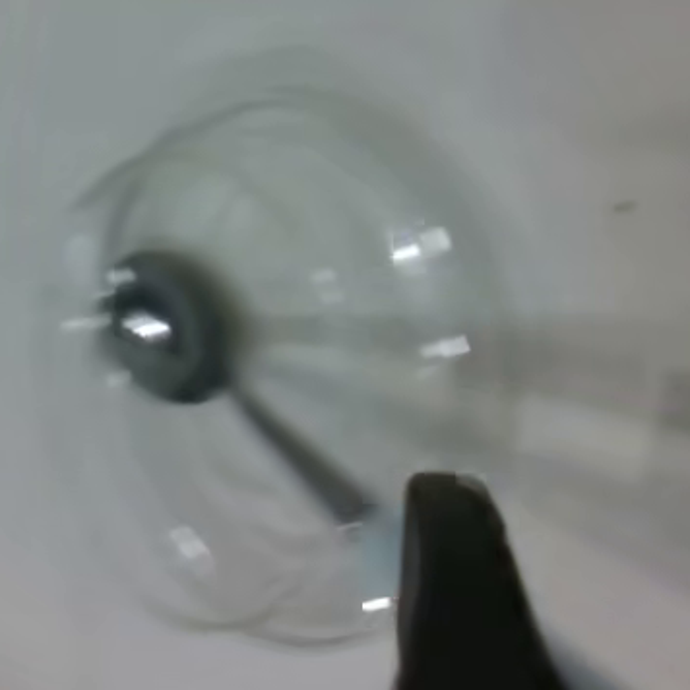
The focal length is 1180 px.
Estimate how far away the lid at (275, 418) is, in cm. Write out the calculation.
Actual span: about 9.5 cm
Opposite edges: (253, 632), (309, 90)
Span in pixels = sqrt((309 - 253)^2 + (632 - 90)^2) = 545 px
Depth = focal length * actual span / span in pixels = 1180 * 9.5 / 545 = 20.6 cm
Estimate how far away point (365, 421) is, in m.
0.18
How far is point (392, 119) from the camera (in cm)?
17.6
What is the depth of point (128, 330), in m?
0.22
